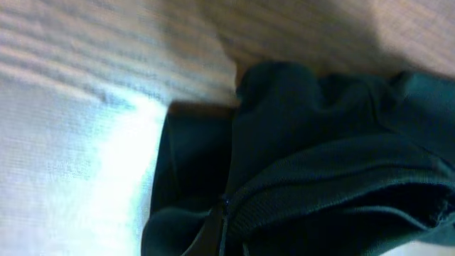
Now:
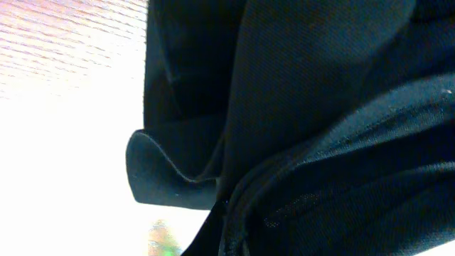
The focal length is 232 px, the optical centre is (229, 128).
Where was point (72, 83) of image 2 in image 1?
[103, 177]
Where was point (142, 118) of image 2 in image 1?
[149, 198]
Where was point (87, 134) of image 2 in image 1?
[105, 213]
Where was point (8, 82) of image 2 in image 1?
[58, 179]
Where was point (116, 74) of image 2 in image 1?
[135, 170]
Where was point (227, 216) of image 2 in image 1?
on the gripper
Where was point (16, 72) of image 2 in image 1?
[66, 172]
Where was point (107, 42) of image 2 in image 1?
[133, 151]
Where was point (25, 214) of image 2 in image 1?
out of view
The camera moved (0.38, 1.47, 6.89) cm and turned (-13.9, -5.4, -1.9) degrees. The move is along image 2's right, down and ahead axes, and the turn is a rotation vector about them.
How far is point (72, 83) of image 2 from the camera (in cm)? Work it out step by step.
In image 1: (103, 177)
Lens distortion: small
With the camera's turn undone = (103, 177) rotated by (13.9, 5.4, 1.9) degrees = (132, 116)
Disparity in x = 132 − 72 = 60 px
Pixels from centre = 132 − 229 = -97 px
Depth = (focal length × move right − pixels from centre × move ahead) ÷ disparity = (232 × 0.38 − (-97) × 6.89) ÷ 60 = (88.16 − (-668.33)) ÷ 60 = 756.49 ÷ 60 = 12.6 cm
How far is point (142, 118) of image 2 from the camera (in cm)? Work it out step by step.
In image 1: (149, 198)
Lens distortion: small
With the camera's turn undone = (149, 198) rotated by (13.9, 5.4, 1.9) degrees = (174, 137)
Disparity in x = 174 − 142 = 32 px
Pixels from centre = 174 − 229 = -55 px
Depth = (focal length × move right − pixels from centre × move ahead) ÷ disparity = (232 × 0.38 − (-55) × 6.89) ÷ 32 = (88.16 − (-378.95)) ÷ 32 = 467.11 ÷ 32 = 14.6 cm
